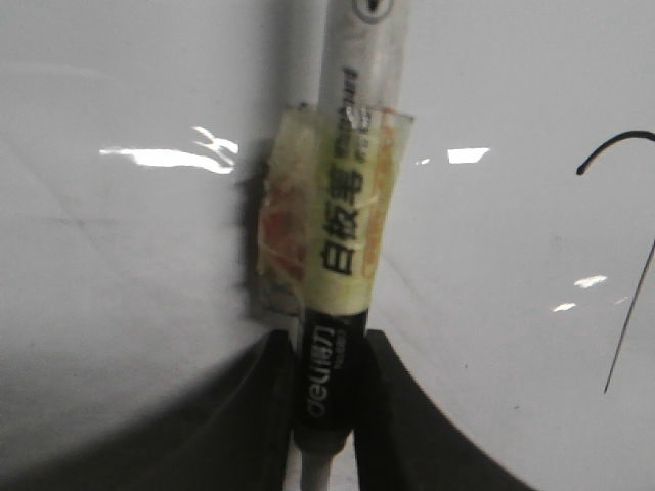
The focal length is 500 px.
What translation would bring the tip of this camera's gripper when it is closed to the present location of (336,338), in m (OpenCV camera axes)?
(0.002, -0.011, -0.019)

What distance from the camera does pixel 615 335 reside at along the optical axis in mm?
173

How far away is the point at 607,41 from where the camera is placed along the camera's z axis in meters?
0.142

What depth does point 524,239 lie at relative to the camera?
14.4 centimetres

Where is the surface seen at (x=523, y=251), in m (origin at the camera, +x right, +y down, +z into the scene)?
(0.056, 0.007, 0.145)

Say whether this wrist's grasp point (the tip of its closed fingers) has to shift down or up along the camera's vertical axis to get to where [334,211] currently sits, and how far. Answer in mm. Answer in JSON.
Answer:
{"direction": "up", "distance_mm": 36}

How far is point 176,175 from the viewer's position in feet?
0.331

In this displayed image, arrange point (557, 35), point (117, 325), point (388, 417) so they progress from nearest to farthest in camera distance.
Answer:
point (388, 417) < point (117, 325) < point (557, 35)

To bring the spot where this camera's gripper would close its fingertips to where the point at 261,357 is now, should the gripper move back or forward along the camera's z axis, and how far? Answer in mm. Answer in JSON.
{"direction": "back", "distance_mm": 18}

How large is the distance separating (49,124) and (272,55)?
0.044 m

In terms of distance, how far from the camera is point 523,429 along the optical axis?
16.2 centimetres

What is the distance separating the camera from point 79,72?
90 millimetres

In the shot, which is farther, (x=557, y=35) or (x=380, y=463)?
(x=557, y=35)

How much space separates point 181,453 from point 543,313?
0.121 meters

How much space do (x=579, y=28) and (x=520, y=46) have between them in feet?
0.070

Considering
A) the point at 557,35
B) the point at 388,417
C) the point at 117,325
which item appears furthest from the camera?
the point at 557,35

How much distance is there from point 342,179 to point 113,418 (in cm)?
7.0

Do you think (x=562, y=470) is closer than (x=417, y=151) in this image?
No

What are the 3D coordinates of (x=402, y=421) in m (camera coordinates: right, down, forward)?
(0.011, 0.030, 0.078)

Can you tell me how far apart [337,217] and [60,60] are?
0.055 meters

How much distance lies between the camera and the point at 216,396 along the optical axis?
112 mm

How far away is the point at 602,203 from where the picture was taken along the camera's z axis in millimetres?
156

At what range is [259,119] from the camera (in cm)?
10.6

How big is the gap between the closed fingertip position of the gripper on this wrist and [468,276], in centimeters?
4.8

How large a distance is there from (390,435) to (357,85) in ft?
0.182

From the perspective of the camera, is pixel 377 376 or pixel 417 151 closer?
pixel 377 376

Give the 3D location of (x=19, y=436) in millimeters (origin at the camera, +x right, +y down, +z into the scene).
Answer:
(-61, 42, 100)
